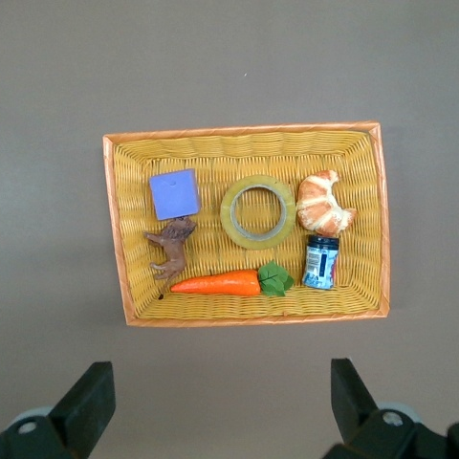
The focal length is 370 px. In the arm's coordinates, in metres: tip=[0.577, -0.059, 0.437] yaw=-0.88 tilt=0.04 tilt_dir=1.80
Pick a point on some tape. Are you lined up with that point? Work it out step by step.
Tape: pixel (252, 241)
Spot straight below the gripper: (247, 243)
Error right in the picture ~ 0.007 m
Error up in the picture ~ 0.004 m
Picture right, in the arm's axes = (cos(yaw), sin(yaw)) = (cos(-0.88), sin(-0.88)) = (0.637, -0.771)
Picture up, in the arm's axes = (-sin(yaw), cos(yaw)) = (0.771, 0.637)
Move = error right * picture right + error up * picture up = 0.007 * (0.637, -0.771) + 0.004 * (0.771, 0.637) = (0.008, -0.003) m
New position = tip + move = (0.577, -0.059) + (0.008, -0.003) = (0.585, -0.062) m
Distance to move = sqrt(0.008**2 + (-0.003)**2) = 0.009 m
Lined up (within 0.02 m)? 0.009 < 0.02, so yes
